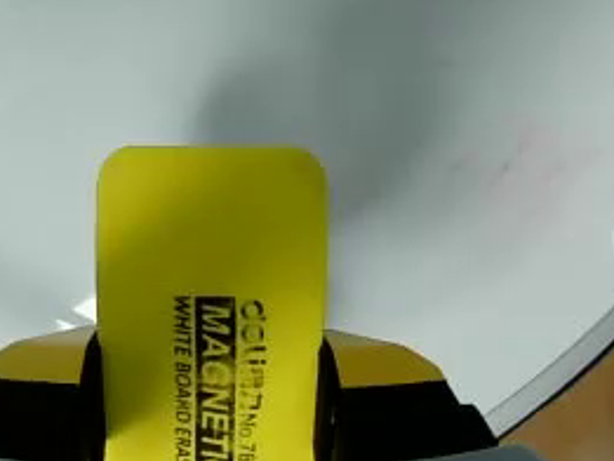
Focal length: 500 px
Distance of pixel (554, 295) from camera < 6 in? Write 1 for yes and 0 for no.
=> 0
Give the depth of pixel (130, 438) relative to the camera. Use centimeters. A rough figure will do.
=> 9 cm
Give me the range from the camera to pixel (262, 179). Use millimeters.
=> 103 mm
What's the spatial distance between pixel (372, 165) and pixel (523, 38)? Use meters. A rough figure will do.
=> 0.09 m
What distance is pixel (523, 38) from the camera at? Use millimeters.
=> 188 mm
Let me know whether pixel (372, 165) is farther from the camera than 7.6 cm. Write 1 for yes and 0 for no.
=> 1
